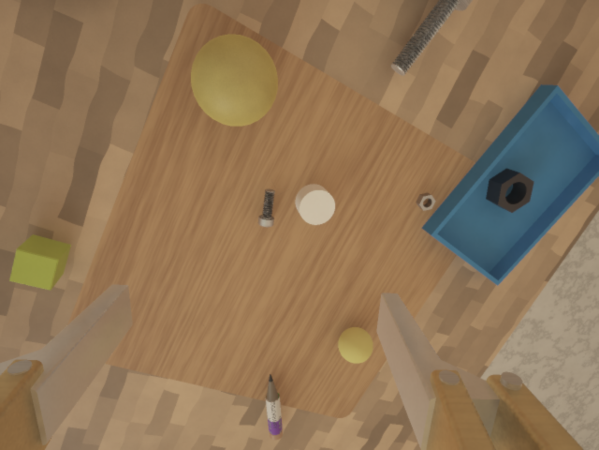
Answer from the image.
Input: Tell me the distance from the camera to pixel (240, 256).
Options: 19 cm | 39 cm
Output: 39 cm
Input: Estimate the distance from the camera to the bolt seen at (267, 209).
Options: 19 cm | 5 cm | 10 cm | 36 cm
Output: 36 cm
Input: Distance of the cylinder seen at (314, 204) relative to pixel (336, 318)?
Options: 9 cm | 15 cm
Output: 15 cm
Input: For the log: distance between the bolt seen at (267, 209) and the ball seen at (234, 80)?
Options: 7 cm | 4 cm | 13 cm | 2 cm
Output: 13 cm
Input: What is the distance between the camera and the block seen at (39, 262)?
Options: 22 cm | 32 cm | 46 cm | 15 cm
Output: 32 cm
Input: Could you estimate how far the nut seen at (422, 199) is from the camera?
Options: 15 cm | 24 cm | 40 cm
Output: 40 cm
